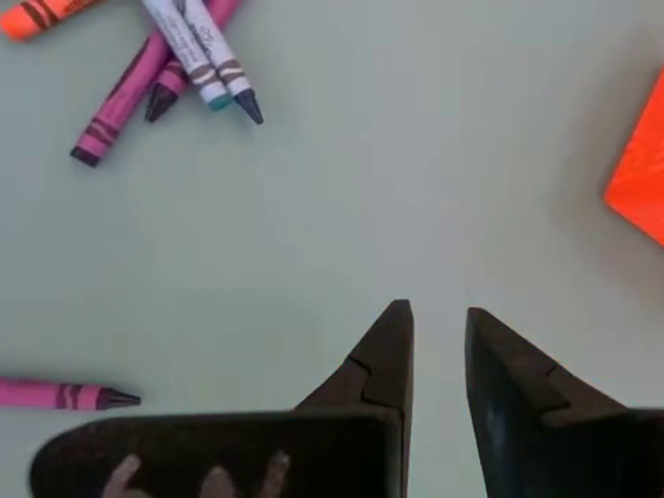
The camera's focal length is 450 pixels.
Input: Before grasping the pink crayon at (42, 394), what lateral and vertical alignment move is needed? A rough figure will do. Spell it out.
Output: thirteen centimetres to the left; four centimetres down
